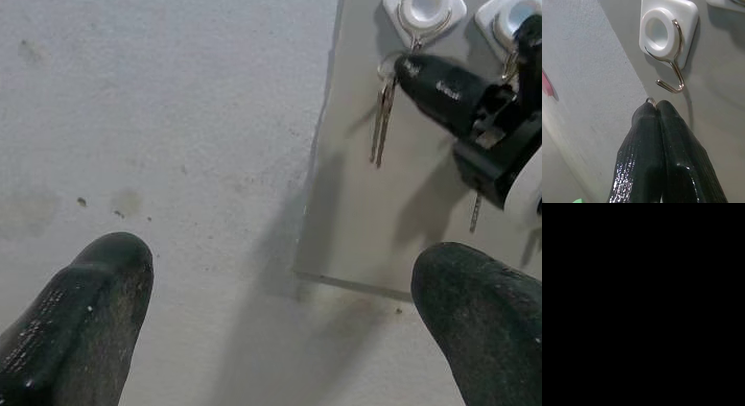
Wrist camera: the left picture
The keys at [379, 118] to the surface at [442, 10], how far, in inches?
~3.0 inches.
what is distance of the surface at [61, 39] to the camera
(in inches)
~12.6 inches.
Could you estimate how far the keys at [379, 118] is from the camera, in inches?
~11.9 inches.
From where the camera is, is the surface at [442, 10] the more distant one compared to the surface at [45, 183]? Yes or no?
No.
